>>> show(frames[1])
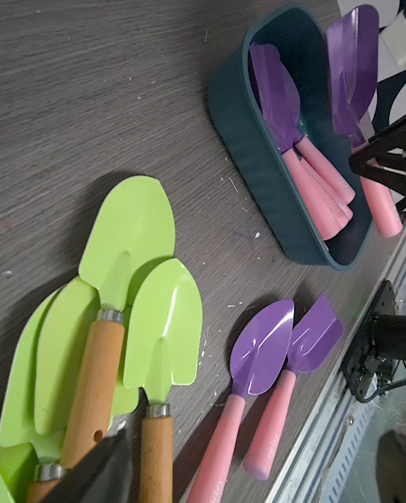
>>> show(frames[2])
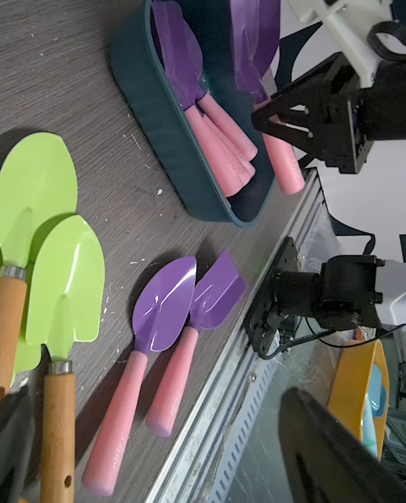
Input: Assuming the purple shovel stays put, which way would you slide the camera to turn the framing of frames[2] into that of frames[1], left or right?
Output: left
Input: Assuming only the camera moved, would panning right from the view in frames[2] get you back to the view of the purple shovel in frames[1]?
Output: no
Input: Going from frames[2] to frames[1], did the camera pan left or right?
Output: left
